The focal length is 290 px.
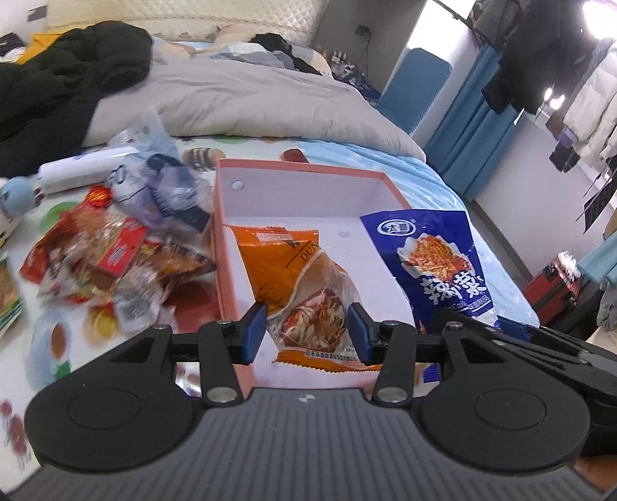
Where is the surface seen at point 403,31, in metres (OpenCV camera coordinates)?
(0.610, -1.347, 1.403)

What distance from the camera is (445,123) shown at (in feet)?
6.682

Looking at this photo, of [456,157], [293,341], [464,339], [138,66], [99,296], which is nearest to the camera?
[464,339]

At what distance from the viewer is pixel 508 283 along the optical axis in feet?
2.052

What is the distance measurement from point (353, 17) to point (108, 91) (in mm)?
1798

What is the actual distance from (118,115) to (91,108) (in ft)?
0.260

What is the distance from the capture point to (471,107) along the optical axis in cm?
182.5

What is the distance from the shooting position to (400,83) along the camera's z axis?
1551mm

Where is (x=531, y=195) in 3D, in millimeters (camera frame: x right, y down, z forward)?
(1663, -346, 1651)

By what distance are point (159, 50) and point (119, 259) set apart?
0.746 metres

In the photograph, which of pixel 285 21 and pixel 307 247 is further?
pixel 285 21

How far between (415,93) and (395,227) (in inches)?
65.52

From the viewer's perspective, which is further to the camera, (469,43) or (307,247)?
(469,43)

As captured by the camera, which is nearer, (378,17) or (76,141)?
(76,141)

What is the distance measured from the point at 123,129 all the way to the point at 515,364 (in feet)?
2.232

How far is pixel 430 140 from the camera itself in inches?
86.46

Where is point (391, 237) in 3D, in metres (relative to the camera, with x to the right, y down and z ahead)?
(0.056, -0.003, 0.190)

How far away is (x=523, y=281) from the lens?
1699mm

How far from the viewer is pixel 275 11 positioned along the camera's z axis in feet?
4.480

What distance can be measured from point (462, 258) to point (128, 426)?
8.35 inches

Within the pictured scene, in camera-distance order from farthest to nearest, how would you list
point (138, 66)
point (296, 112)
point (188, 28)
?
point (188, 28) → point (296, 112) → point (138, 66)

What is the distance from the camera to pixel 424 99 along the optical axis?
144.2 centimetres

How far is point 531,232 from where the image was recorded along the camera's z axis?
5.543 feet
